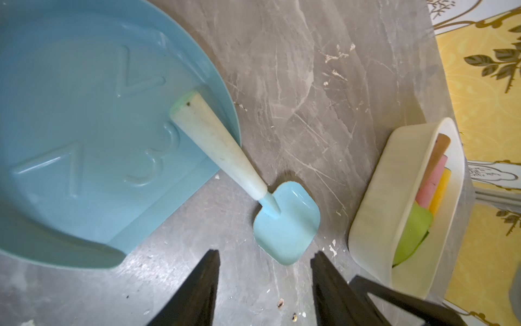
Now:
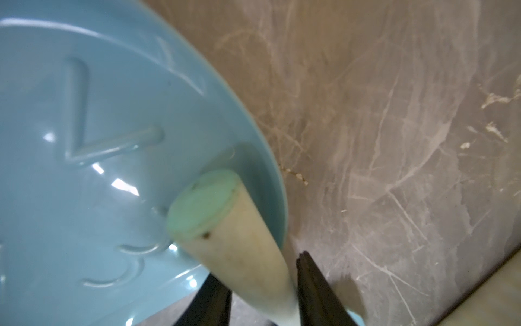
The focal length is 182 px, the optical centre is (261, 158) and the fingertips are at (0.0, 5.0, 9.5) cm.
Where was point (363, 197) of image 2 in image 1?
[281, 117]
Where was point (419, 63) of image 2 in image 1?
[284, 41]
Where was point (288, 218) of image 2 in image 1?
[241, 132]
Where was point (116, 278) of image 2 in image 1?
[146, 175]
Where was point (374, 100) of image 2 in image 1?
[268, 61]
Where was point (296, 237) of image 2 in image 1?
[249, 146]
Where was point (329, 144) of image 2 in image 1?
[252, 86]
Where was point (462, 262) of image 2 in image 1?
[356, 158]
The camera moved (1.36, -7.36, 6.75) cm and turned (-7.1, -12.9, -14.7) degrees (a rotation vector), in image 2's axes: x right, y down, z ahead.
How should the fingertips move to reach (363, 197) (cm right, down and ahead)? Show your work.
Same point in image 1: (281, 117)
Lens distortion: small, but non-square pixels can throw off triangulation
Depth: about 11.0 cm
Right of the camera: about 6.2 cm
Down from the camera: about 2.2 cm
From the fingertips = (right, down, depth) - fingertips = (6.2, 2.2, 11.0) - (0.0, 5.0, 9.5) = (6.2, -2.8, 1.5) cm
Between the fingers? no
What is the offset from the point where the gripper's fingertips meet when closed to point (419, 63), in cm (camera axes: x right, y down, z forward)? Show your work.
Same point in image 1: (284, 41)
Lens distortion: small, but non-square pixels can throw off triangulation
Depth: about 9.2 cm
Right of the camera: about 8.0 cm
Down from the camera: about -4.5 cm
From the fingertips = (right, down, depth) - fingertips = (8.0, -4.5, 9.2) - (0.0, 5.0, 9.5) = (8.0, -9.5, -0.3) cm
Between the fingers? no
